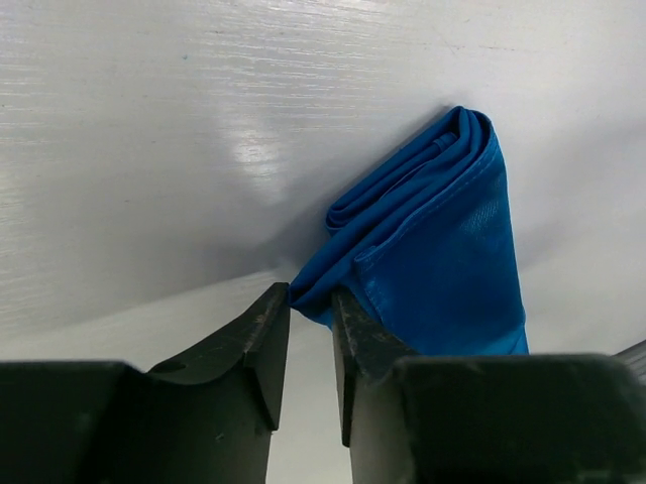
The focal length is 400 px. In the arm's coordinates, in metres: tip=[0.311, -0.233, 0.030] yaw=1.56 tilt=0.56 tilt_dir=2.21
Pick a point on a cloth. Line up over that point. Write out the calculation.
Cloth: pixel (420, 246)
Going straight down, the gripper lands at: (288, 262)
Error right in the picture ~ 0.050 m
Error up in the picture ~ 0.006 m
Picture right, in the arm's axes = (cos(yaw), sin(yaw)) = (cos(1.56), sin(1.56)) = (0.011, 1.000)
Picture up, in the arm's axes = (-sin(yaw), cos(yaw)) = (-1.000, 0.011)
Move = error right * picture right + error up * picture up = 0.050 * (0.011, 1.000) + 0.006 * (-1.000, 0.011) = (-0.005, 0.050) m
New position = tip + move = (0.311, -0.233) + (-0.005, 0.050) = (0.306, -0.183) m
Length of the move = sqrt((-0.005)**2 + 0.050**2) = 0.050 m
Already lined up (within 0.02 m)? 0.050 >= 0.02, so no
